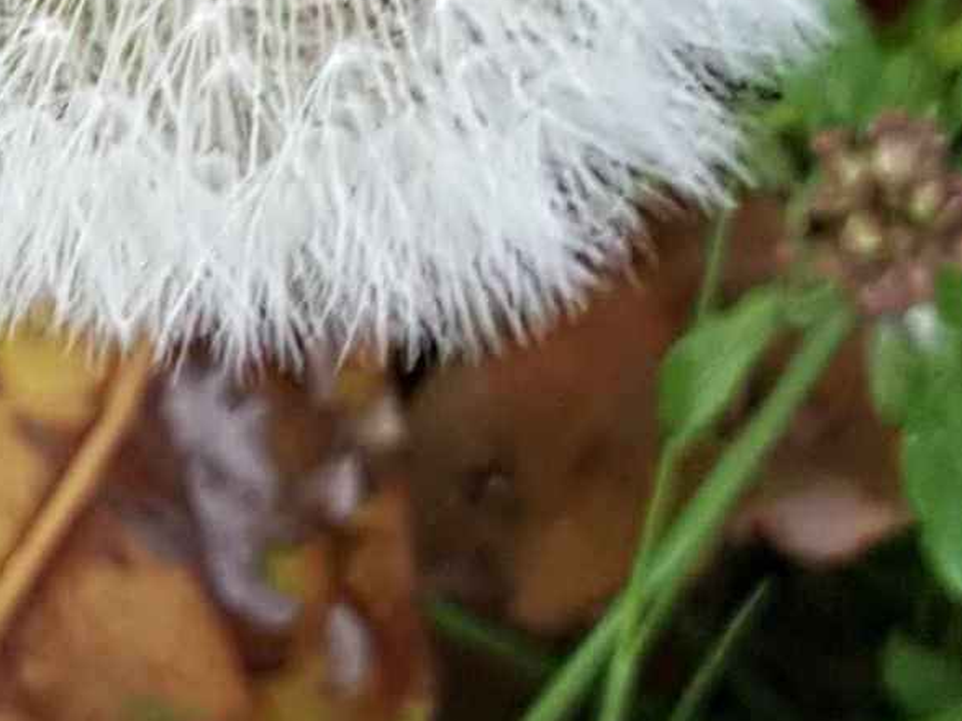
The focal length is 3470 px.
Give me the direct distance from the thin brown stick seen at (45, 528) to the green leaf seen at (713, 364). Give it in cm. A rough figure will do. -> 3 cm
closer one? the brown dried leaf seen at (595, 449) / the green leaf seen at (713, 364) -> The green leaf
